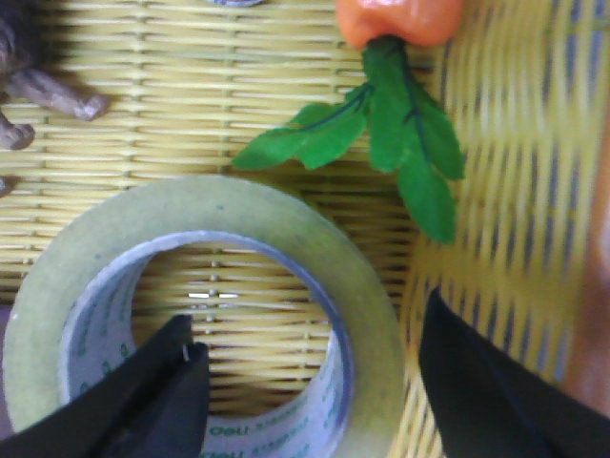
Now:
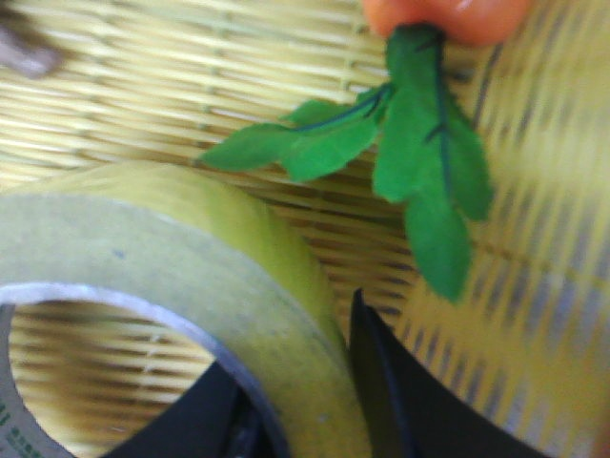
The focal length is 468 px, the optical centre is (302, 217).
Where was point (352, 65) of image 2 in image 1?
[337, 72]
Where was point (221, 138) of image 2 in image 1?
[242, 146]
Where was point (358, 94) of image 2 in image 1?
[346, 95]
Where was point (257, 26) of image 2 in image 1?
[258, 53]
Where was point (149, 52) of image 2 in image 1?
[175, 87]
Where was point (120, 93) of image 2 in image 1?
[156, 122]
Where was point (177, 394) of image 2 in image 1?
hidden
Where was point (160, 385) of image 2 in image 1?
hidden
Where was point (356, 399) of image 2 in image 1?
on the gripper
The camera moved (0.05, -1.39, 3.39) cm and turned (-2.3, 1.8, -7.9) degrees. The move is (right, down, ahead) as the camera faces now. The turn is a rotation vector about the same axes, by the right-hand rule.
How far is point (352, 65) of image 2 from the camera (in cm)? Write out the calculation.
In image 1: (337, 72)
Lens distortion: small
Without the rotation = (337, 72) rotated by (2.3, -1.8, 7.9) degrees = (344, 57)
Disparity in x = 344 - 352 = -8 px, too small to triangulate
Depth by eye ≈ 15.0 cm
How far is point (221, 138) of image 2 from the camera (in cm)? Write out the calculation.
In image 1: (242, 146)
Lens distortion: small
Without the rotation = (242, 146) rotated by (2.3, -1.8, 7.9) degrees = (238, 118)
Disparity in y = 118 - 138 = -20 px
Pixels from centre = 118 - 217 = -99 px
Depth = (focal length · move down - pixels from centre · move ahead) / disparity = (468 · (-1.39) - (-99) · 3.39) / (-20) = (-650.52 - (-335.61)) / (-20) = -314.91 / (-20) = 15.7 cm
